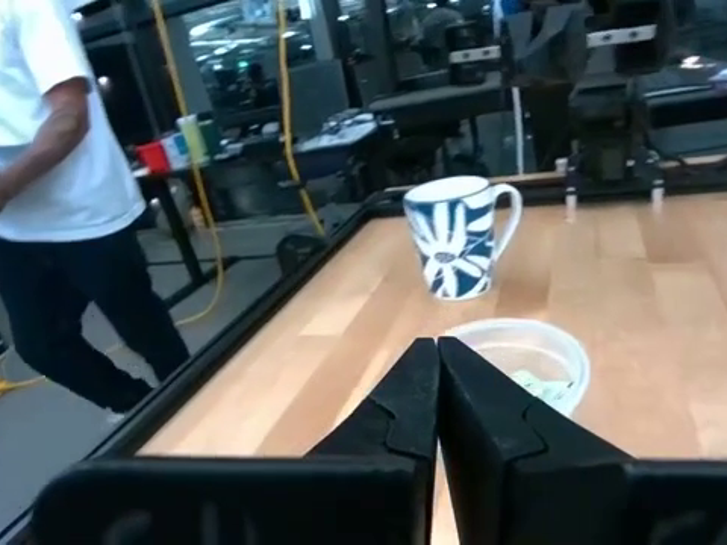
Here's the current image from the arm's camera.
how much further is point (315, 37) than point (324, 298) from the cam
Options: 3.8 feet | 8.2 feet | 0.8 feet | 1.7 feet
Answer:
8.2 feet
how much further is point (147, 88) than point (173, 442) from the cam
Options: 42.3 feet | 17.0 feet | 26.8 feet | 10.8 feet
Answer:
10.8 feet
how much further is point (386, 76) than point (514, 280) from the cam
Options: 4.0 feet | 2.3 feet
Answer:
2.3 feet
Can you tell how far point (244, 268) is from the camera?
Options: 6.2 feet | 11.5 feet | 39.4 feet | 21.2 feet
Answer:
11.5 feet
